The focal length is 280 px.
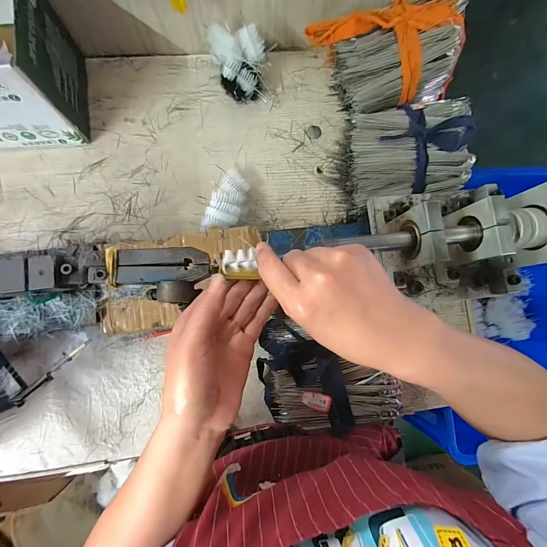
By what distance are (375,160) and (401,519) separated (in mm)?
381

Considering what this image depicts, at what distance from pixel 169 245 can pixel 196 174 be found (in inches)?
5.20

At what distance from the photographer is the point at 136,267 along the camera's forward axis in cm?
26.6

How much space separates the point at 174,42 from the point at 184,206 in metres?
0.26

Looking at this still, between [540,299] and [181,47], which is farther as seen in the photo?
[540,299]

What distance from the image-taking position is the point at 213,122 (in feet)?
1.48

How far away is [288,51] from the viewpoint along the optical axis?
0.48 metres

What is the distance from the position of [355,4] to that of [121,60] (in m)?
0.37

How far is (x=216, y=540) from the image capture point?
0.648ft

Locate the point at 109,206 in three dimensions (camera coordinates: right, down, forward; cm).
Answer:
(-24.4, -10.0, 42.5)

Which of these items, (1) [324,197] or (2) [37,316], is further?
(1) [324,197]

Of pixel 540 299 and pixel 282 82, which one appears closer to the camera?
pixel 282 82

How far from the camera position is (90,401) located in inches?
15.28

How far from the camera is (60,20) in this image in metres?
0.39

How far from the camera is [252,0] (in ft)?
1.33

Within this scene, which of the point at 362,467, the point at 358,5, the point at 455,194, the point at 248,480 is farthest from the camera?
the point at 358,5

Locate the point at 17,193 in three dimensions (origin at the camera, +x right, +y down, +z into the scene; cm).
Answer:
(-37.5, -11.6, 41.7)

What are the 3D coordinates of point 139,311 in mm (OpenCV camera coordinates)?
(-171, 48, 363)

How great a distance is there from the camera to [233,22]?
0.43 m

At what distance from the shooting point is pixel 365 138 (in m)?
0.39

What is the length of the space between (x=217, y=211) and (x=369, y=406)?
12.82 inches

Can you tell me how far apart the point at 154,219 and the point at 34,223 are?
0.17m

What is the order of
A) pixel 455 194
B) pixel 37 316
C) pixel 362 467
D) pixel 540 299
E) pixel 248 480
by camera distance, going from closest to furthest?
pixel 362 467 → pixel 248 480 → pixel 37 316 → pixel 455 194 → pixel 540 299
